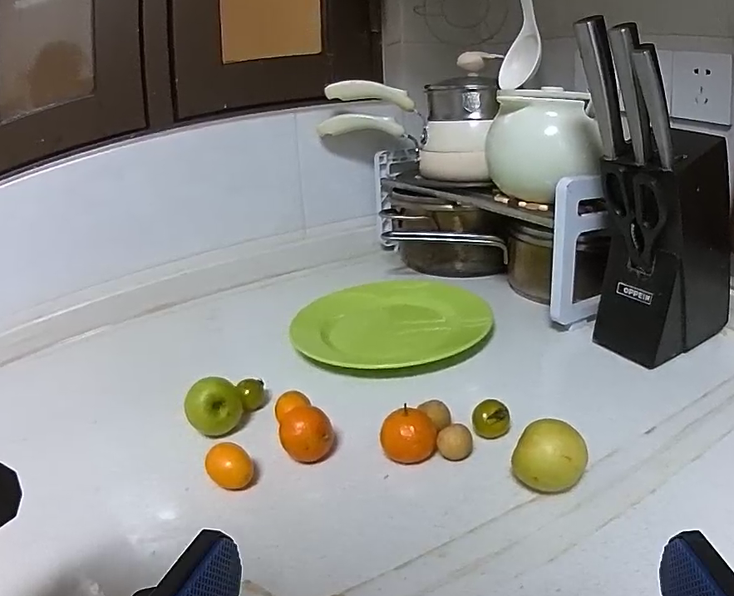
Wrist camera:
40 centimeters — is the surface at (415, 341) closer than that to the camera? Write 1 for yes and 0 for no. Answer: 0
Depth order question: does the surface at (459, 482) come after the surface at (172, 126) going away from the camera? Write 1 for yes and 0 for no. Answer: 0
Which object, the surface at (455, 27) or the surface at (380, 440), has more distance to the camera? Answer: surface at (455, 27)
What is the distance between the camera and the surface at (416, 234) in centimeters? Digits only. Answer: 68.3
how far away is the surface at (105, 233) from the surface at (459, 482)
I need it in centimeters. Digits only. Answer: 61.0
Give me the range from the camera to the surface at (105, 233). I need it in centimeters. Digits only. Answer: 68.0
